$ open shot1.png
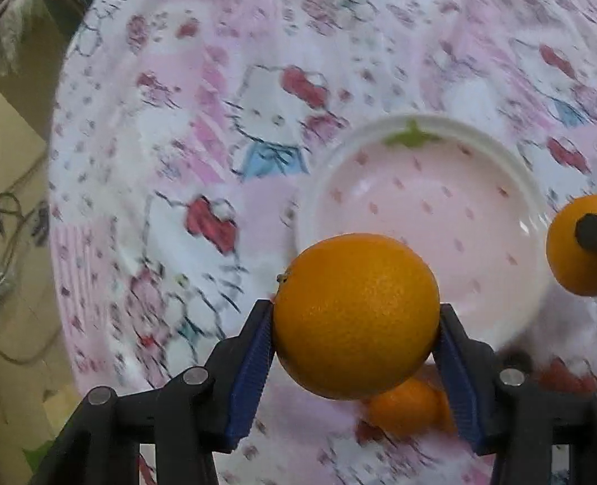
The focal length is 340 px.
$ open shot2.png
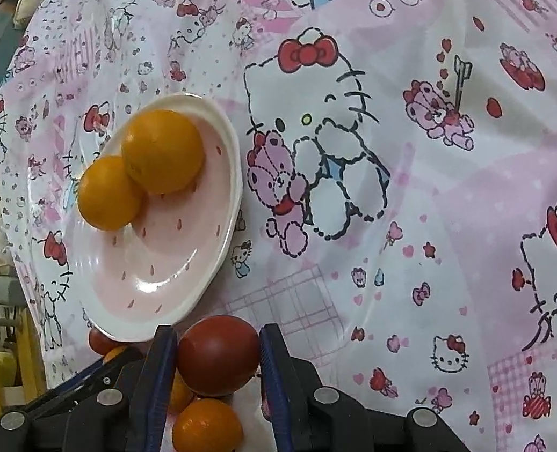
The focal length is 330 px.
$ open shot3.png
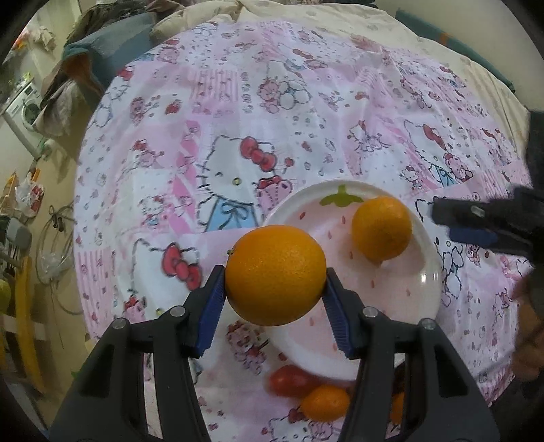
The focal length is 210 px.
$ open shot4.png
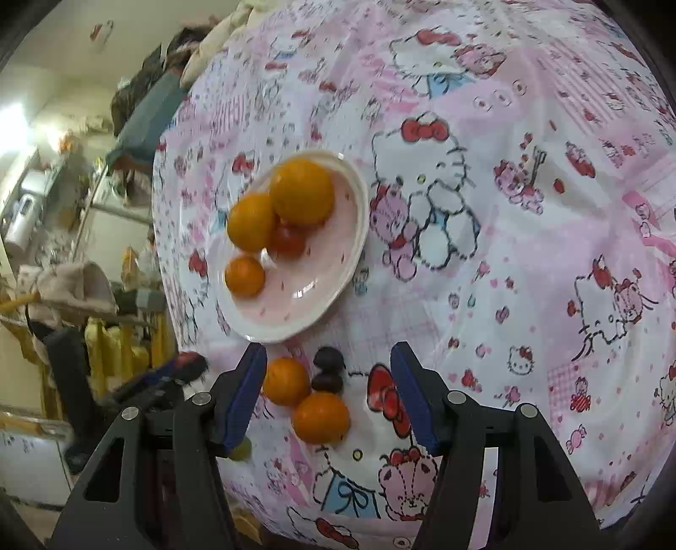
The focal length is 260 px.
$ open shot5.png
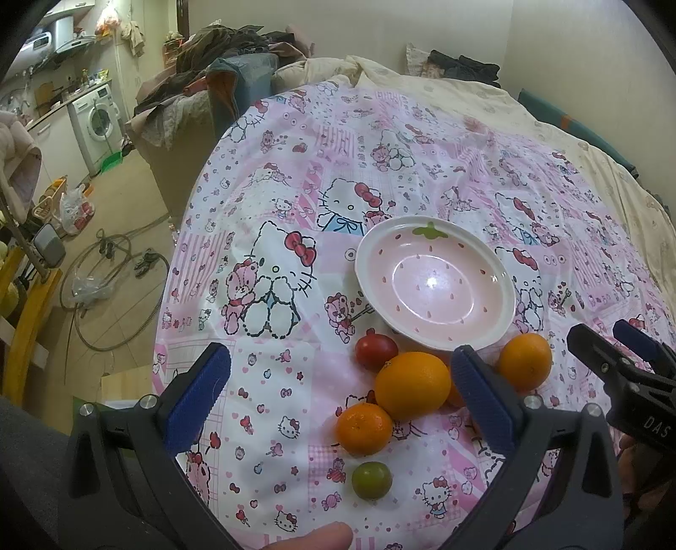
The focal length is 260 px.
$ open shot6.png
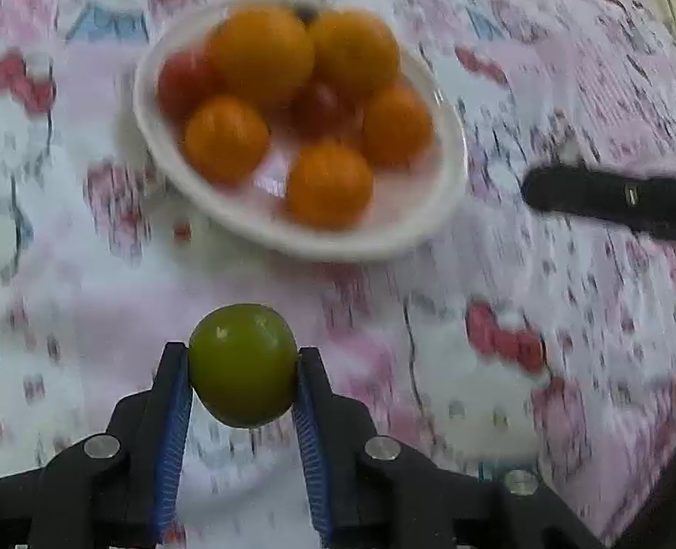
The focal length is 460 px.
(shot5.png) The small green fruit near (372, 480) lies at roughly 141 millimeters from the camera.
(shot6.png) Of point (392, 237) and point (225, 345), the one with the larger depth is point (392, 237).
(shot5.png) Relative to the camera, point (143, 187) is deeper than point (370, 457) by 1080 millimeters.
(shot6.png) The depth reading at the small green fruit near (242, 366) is 111 millimeters.
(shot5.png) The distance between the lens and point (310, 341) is 225 millimeters.
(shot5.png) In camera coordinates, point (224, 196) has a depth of 363 millimeters.
